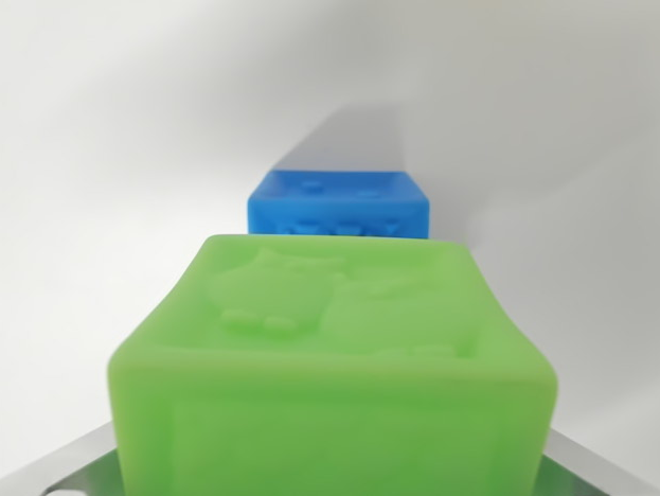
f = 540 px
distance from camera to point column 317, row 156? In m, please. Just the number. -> 0.200
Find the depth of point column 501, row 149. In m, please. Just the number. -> 0.198
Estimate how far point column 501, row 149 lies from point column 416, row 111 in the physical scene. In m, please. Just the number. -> 0.035
